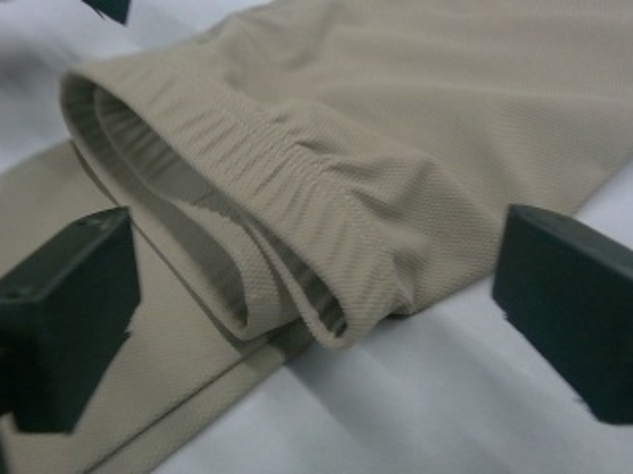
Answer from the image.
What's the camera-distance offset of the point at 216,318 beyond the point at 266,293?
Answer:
In this image, the point at 216,318 is behind the point at 266,293 by roughly 2.5 cm.
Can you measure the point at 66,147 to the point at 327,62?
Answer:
The distance from the point at 66,147 to the point at 327,62 is 11.8 cm.
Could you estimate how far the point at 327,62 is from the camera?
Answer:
From the lens, the point at 327,62 is about 19.2 cm away.
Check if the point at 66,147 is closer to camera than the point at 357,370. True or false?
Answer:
false
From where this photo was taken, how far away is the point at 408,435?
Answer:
The camera's distance to the point at 408,435 comes out to 10.8 cm.
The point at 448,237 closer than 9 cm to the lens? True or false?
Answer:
false
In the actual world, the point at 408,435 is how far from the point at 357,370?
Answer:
The estimated distance from the point at 357,370 to the point at 408,435 is 2.0 cm.
